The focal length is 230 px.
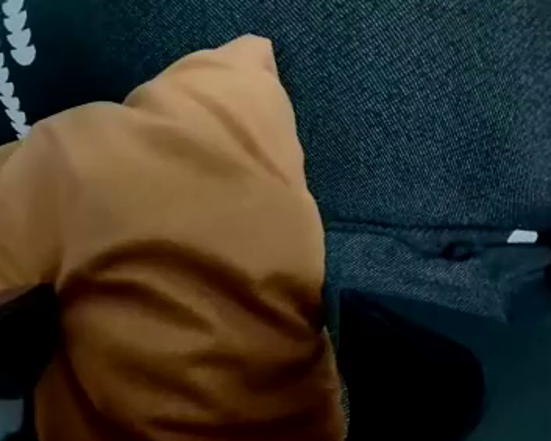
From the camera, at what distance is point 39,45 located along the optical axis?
9.3 cm

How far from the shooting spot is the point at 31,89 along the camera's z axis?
0.379 ft

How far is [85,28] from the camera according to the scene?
9.4 centimetres

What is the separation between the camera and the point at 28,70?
0.104 meters
